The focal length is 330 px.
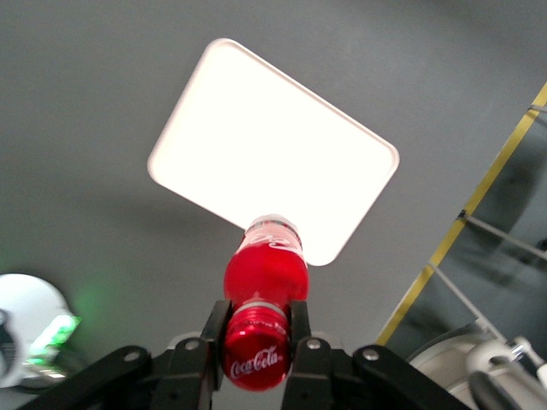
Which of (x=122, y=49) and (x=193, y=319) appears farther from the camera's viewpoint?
(x=193, y=319)

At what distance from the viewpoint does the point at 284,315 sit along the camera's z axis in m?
0.129

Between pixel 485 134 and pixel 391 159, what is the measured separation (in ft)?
0.596

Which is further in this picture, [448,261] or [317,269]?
[448,261]

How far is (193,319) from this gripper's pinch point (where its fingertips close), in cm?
52.9

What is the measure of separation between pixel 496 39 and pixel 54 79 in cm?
70.9

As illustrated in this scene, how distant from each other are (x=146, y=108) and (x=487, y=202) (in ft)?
5.574

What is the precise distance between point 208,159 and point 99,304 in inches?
13.53

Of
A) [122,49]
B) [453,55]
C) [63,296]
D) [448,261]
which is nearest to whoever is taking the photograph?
[122,49]

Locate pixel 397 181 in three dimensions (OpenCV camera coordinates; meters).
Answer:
(0.217, -0.044, 0.596)

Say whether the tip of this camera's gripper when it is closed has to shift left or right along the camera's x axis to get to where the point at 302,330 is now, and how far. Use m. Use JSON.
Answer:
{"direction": "right", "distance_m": 0.019}

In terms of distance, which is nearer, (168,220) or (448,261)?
(168,220)

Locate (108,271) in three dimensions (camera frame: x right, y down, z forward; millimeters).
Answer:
(-305, 118, 589)

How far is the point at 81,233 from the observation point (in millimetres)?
565

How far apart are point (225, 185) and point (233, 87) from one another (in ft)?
0.527

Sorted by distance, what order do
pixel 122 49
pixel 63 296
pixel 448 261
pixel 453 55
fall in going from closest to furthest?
1. pixel 122 49
2. pixel 453 55
3. pixel 63 296
4. pixel 448 261

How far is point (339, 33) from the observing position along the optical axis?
0.516 meters

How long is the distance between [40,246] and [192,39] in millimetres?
434

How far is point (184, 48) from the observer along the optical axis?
500mm

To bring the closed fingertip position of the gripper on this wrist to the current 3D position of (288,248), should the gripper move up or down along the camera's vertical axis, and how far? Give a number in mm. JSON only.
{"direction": "up", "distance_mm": 30}

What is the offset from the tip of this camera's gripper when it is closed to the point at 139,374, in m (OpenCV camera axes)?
(-0.033, -0.001, -0.054)

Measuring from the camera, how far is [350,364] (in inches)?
4.06

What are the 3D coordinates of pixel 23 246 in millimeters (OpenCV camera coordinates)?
(-437, 71, 562)

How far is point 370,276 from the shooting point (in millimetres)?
647

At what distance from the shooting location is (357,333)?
681 millimetres

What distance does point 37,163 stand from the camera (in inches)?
20.71

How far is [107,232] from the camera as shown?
1.866ft
